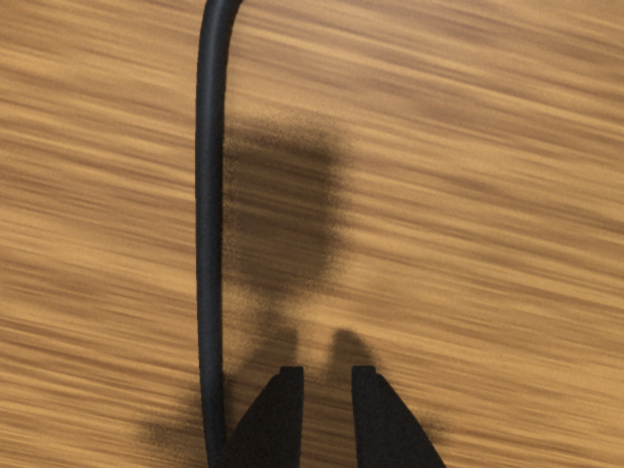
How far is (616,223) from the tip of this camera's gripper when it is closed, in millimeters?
92

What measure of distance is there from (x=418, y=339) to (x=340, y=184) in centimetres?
5.4

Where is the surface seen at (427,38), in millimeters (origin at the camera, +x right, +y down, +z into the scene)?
(29, -49, 117)

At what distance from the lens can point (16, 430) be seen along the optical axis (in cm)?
15.9

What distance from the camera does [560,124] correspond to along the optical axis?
0.400 feet

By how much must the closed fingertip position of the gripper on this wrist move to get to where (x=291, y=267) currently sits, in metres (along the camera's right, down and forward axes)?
(-0.010, -0.024, 0.029)

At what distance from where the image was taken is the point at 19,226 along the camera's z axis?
0.14 m

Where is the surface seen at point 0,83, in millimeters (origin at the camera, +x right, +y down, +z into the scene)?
(-82, -39, 124)

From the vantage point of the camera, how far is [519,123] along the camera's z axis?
0.401ft

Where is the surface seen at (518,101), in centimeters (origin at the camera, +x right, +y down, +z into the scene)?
(5.4, -3.4, 12.1)

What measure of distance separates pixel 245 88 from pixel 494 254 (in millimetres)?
84

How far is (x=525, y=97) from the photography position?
0.12 metres

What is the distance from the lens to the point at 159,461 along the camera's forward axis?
0.16 m

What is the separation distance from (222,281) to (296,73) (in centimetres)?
6.3

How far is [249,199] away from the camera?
0.13m

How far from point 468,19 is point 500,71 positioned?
0.01 m

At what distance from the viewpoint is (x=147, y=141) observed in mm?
127

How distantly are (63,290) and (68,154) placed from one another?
0.136ft

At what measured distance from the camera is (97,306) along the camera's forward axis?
144mm

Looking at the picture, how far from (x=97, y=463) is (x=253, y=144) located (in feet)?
0.41
